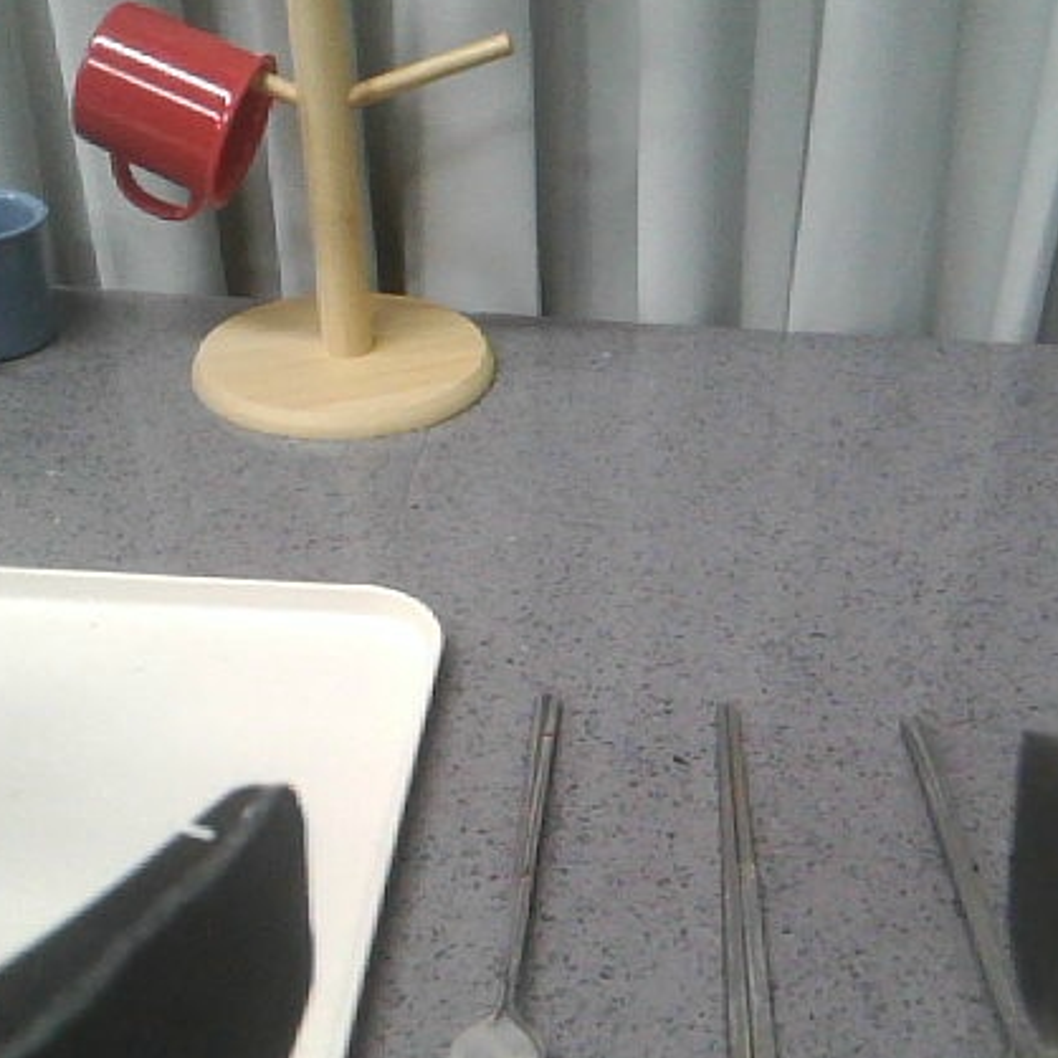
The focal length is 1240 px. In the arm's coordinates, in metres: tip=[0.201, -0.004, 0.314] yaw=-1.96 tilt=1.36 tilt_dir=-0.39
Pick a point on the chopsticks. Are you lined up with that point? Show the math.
Chopsticks: pixel (737, 922)
Going straight down, the gripper lands: below the picture
Offset right in the picture ≈ 0.023 m
Offset up in the picture ≈ 0.167 m
Picture right, in the arm's axes = (cos(yaw), sin(yaw)) = (cos(-1.96), sin(-1.96)) = (-0.379, -0.925)
Picture up, in the arm's axes = (-sin(yaw), cos(yaw)) = (0.925, -0.379)
Move = offset right × picture right + offset up × picture up = 0.023 × (-0.379, -0.925) + 0.167 × (0.925, -0.379) = (0.146, -0.085) m
New position = tip + move = (0.201, -0.004) + (0.146, -0.085) = (0.347, -0.089) m
Distance to move = √(0.146² + (-0.085)²) = 0.169 m
Lined up (within 0.02 m)? 0.169 ≥ 0.02, so no
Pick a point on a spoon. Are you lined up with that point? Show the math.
Spoon: pixel (978, 937)
Going straight down, the gripper lands: below the picture
Offset right in the picture ≈ 0.094 m
Offset up in the picture ≈ 0.166 m
Picture right, in the arm's axes = (cos(yaw), sin(yaw)) = (cos(-1.96), sin(-1.96)) = (-0.379, -0.925)
Picture up, in the arm's axes = (-sin(yaw), cos(yaw)) = (0.925, -0.379)
Move = offset right × picture right + offset up × picture up = 0.094 × (-0.379, -0.925) + 0.166 × (0.925, -0.379) = (0.118, -0.150) m
New position = tip + move = (0.201, -0.004) + (0.118, -0.150) = (0.319, -0.154) m
Distance to move = √(0.118² + (-0.150)²) = 0.191 m
Lined up (within 0.02 m)? 0.191 ≥ 0.02, so no
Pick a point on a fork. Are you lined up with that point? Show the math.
Fork: pixel (515, 922)
Going straight down, the gripper lands: below the picture
Offset right in the picture ≈ -0.042 m
Offset up in the picture ≈ 0.164 m
Picture right, in the arm's axes = (cos(yaw), sin(yaw)) = (cos(-1.96), sin(-1.96)) = (-0.379, -0.925)
Picture up, in the arm's axes = (-sin(yaw), cos(yaw)) = (0.925, -0.379)
Move = offset right × picture right + offset up × picture up = -0.042 × (-0.379, -0.925) + 0.164 × (0.925, -0.379) = (0.168, -0.023) m
New position = tip + move = (0.201, -0.004) + (0.168, -0.023) = (0.369, -0.027) m
Distance to move = √(0.168² + (-0.023)²) = 0.170 m
Lined up (within 0.02 m)? 0.170 ≥ 0.02, so no
